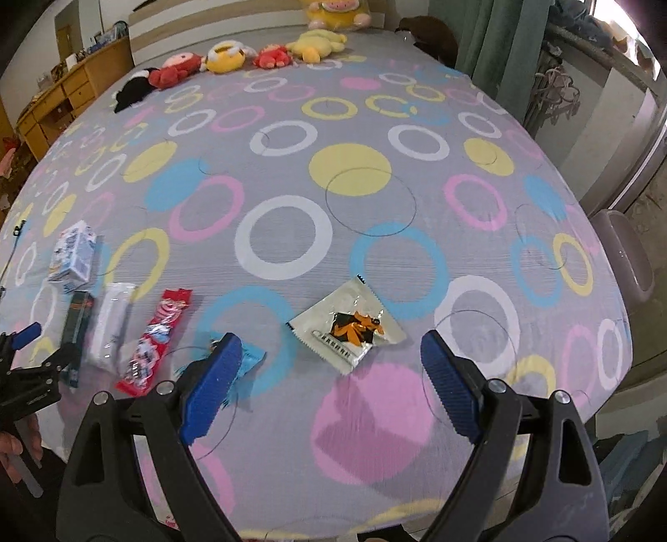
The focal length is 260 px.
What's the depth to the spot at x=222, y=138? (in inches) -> 14.1
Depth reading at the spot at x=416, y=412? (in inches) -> 7.0
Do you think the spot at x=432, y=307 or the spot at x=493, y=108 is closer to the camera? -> spot at x=432, y=307
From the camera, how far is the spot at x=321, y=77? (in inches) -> 20.1
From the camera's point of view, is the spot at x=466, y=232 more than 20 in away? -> no
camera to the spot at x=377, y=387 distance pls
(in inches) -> 7.5
